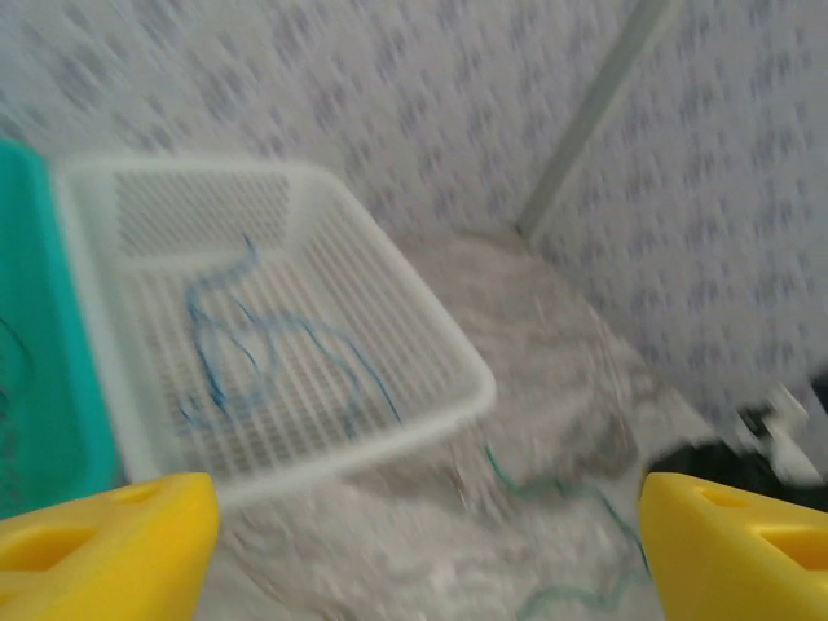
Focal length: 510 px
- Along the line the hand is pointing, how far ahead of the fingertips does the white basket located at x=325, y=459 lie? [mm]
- Roughly 166 mm
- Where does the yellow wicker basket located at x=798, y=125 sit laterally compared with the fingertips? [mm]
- I'd need a view that shows the yellow wicker basket, and this one doesn't.
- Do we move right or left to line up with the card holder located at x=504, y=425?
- I don't see any card holder in this image.
